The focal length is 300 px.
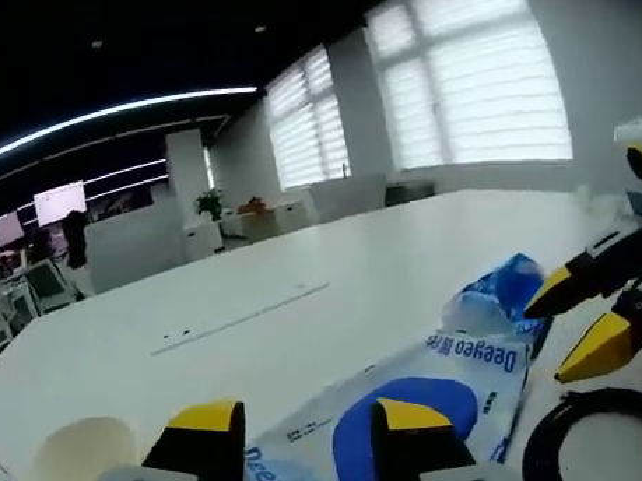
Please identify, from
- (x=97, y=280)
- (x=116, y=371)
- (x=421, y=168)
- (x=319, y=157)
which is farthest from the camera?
(x=319, y=157)

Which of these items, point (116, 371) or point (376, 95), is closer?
point (116, 371)

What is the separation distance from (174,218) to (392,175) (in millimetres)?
2168

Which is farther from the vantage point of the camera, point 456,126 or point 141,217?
point 456,126

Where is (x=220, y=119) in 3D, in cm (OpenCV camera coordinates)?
(-210.7, -260.4, 568.7)

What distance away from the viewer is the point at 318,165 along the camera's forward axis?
12.299 feet

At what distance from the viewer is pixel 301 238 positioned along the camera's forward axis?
3.170ft

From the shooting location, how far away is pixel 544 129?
1.527 m

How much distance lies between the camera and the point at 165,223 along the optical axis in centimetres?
116.6

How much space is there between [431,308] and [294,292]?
0.225 m

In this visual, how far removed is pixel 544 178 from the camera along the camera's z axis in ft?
5.255

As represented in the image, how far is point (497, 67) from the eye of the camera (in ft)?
5.470

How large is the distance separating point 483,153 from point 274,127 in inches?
131.94

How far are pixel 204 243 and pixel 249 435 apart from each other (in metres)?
2.973

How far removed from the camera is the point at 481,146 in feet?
6.600

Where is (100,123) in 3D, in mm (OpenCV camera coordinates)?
(-3380, -1904, 3389)

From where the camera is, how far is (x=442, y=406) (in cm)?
16.4

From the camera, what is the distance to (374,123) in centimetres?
282.3

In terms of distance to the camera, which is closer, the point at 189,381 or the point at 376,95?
the point at 189,381

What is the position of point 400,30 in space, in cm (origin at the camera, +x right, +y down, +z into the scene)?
(76.4, -203.2, 224.0)

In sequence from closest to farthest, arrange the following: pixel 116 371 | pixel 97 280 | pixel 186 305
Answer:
pixel 116 371 < pixel 186 305 < pixel 97 280

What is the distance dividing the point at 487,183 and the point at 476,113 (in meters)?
0.567

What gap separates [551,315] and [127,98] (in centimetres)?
450.3
